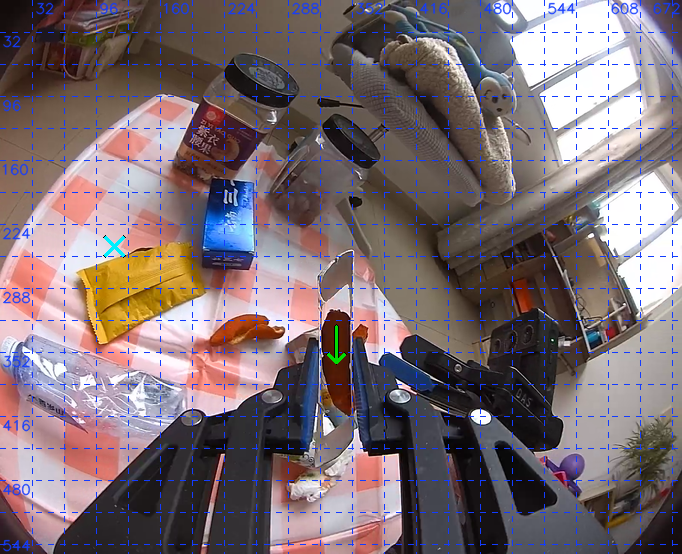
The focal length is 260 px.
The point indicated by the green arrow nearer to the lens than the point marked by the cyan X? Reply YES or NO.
YES.
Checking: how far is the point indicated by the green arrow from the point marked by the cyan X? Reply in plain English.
A string stretched from the point indicated by the green arrow to the point marked by the cyan X would measure 0.256 meters.
